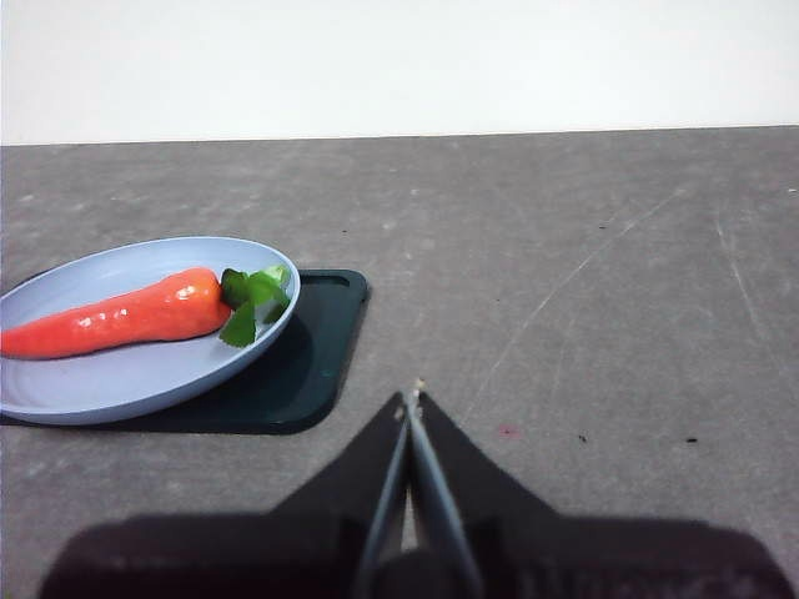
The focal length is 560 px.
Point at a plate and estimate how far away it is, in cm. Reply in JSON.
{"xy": [129, 381], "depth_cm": 32.6}
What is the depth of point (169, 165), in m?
0.69
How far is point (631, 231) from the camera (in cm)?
47.2
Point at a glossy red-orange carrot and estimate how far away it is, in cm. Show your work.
Location: (181, 306)
Edge pixels: (27, 357), (221, 293)
Apparent size = sqrt((221 - 27)^2 + (357 - 293)^2) = 204 px
Actual size: about 11.9 cm
Distance = focal length * actual size / apparent size = 560 * 11.9 / 204 = 32.7 cm
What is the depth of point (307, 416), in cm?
29.8
